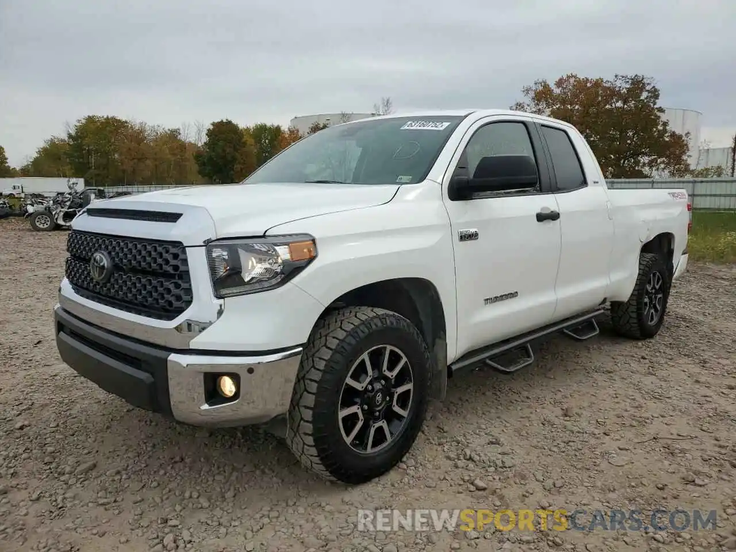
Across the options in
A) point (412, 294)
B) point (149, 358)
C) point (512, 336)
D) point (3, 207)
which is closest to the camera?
point (149, 358)

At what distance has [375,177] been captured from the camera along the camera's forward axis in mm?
3361

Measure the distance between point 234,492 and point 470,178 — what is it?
6.63 feet

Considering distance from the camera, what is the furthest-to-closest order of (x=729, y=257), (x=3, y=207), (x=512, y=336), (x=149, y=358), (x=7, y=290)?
(x=3, y=207)
(x=729, y=257)
(x=7, y=290)
(x=512, y=336)
(x=149, y=358)

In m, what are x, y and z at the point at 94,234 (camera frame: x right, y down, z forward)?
(-1.35, -0.20, 2.86)

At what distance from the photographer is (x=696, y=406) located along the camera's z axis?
12.7 ft

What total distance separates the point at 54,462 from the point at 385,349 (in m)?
1.89

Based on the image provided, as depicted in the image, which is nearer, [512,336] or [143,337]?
[143,337]

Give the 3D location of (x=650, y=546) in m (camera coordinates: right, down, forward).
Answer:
(1.19, 1.13, 2.43)

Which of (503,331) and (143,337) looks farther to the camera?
(503,331)

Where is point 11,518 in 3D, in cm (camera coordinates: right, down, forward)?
(-159, 109, 259)

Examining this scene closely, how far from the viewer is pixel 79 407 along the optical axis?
3750 millimetres

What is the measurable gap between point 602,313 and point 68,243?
389 cm

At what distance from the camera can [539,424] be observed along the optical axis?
358 cm

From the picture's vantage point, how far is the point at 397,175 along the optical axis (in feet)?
10.9

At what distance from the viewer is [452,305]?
3.14 metres

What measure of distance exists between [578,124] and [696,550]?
3234cm

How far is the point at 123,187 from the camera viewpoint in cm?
4509

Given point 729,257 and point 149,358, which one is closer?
point 149,358

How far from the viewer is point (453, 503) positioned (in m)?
2.74

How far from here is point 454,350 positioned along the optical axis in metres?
3.21

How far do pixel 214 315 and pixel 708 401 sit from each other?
3.42m

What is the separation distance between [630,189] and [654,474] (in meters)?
2.78
